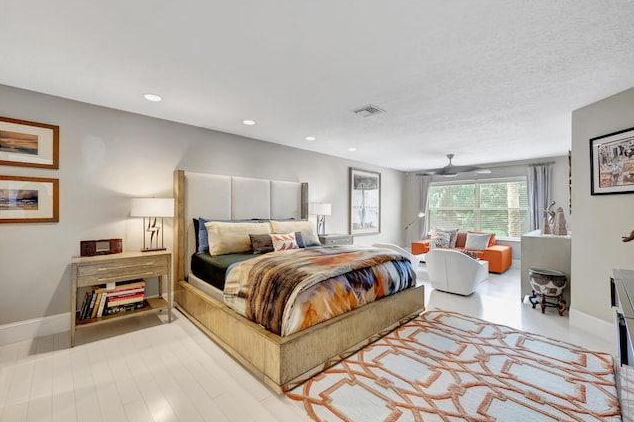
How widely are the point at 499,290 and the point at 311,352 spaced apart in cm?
377

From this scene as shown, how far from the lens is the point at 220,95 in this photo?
2750 millimetres

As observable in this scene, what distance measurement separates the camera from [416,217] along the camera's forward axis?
7655 mm

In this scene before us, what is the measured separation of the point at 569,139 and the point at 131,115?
6.19m

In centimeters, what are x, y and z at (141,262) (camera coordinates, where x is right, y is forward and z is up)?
(-186, 289, -54)

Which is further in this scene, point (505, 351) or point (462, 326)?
point (462, 326)

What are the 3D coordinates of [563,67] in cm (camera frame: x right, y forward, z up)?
(195, 217, 113)

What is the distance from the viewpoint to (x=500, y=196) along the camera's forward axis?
6.40 metres

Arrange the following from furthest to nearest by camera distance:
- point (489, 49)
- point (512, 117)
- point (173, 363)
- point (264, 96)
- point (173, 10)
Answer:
1. point (512, 117)
2. point (264, 96)
3. point (173, 363)
4. point (489, 49)
5. point (173, 10)

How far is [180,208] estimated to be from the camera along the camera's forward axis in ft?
11.4

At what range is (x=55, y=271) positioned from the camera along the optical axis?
280 centimetres

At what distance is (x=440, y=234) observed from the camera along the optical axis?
246 inches

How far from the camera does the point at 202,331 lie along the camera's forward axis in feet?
9.37

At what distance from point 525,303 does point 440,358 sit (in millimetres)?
2314

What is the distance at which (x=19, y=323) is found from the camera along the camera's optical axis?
2618mm

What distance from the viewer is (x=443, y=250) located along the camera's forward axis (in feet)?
13.3

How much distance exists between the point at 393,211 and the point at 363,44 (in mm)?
5909

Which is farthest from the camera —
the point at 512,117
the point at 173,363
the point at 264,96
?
the point at 512,117

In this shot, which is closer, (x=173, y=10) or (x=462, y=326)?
(x=173, y=10)

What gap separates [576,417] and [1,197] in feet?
15.8

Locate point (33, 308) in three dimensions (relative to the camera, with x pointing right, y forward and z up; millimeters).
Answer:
(-2796, 2690, -962)

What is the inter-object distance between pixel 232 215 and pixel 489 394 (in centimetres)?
345
